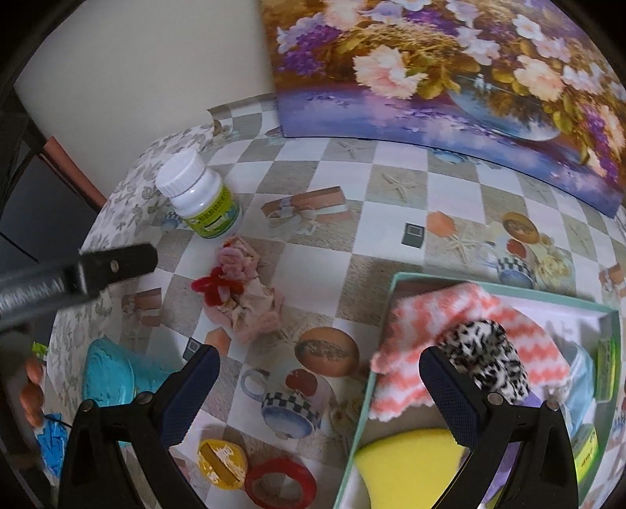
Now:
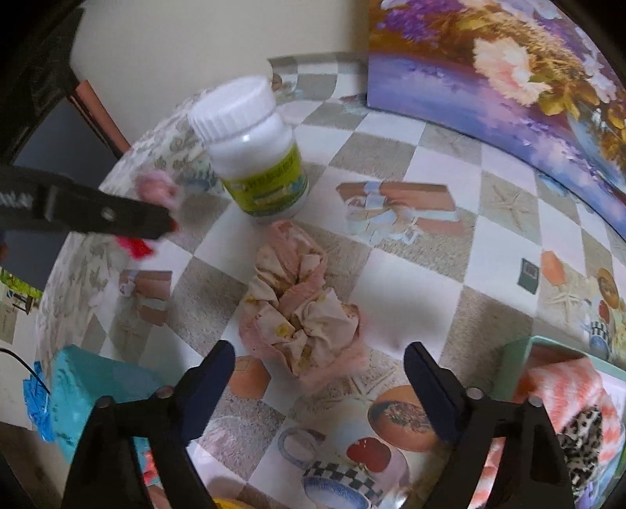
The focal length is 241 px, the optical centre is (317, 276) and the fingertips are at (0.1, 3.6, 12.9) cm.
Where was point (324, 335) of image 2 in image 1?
[250, 306]
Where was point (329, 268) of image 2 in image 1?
[259, 262]
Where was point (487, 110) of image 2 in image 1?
[375, 114]
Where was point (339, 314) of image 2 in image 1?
[259, 293]
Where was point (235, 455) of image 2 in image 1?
[216, 403]
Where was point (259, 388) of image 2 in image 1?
[224, 348]
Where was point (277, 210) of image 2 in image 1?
[223, 231]
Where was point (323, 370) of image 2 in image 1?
[252, 328]
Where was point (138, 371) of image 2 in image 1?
[145, 358]
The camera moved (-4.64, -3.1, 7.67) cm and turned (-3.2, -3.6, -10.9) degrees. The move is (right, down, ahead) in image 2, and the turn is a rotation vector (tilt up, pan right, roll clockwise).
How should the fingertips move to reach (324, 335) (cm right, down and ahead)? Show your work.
Same point in image 1: (250, 306)
Lens distortion: small
With the camera's turn undone = (250, 306) rotated by (3.2, 3.6, 10.9) degrees = (263, 281)
Parallax in x = 263 - 324 = -61 px
Pixels from centre = 263 - 317 = -54 px
Depth = (focal length * move right - pixels from centre * move ahead) / parallax = (241 * (-4.64) - (-54) * 7.67) / (-61) = (-1118.24 - (-414.18)) / (-61) = -704.06 / (-61) = 11.5 cm
Right of the camera = (x - centre x) * depth / focal length = (324 - 317) * 11.5 / 241 = 0.3 cm
Down from the camera = (y - centre y) * depth / focal length = (335 - 276) * 11.5 / 241 = 2.8 cm
From the fingertips = (right, down, depth) - fingertips = (0.3, 2.8, 11.5) - (0.1, 3.6, 12.9) = (0.2, -0.8, -1.4) cm
Between the fingers? maybe
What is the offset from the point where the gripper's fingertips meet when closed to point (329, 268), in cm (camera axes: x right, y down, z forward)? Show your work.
Same point in image 1: (259, 262)
Lens distortion: small
With the camera's turn undone = (259, 262) rotated by (3.2, 3.6, 10.9) degrees = (279, 240)
Parallax in x = 279 - 329 = -50 px
Pixels from centre = 279 - 317 = -38 px
Depth = (focal length * move right - pixels from centre * move ahead) / parallax = (241 * (-4.64) - (-38) * 7.67) / (-50) = (-1118.24 - (-291.46)) / (-50) = -826.78 / (-50) = 16.5 cm
Right of the camera = (x - centre x) * depth / focal length = (329 - 317) * 16.5 / 241 = 0.8 cm
Down from the camera = (y - centre y) * depth / focal length = (268 - 276) * 16.5 / 241 = -0.5 cm
From the fingertips = (right, down, depth) - fingertips = (0.8, -0.5, 16.5) - (0.1, 3.6, 12.9) = (0.7, -4.1, 3.6) cm
Between the fingers? no
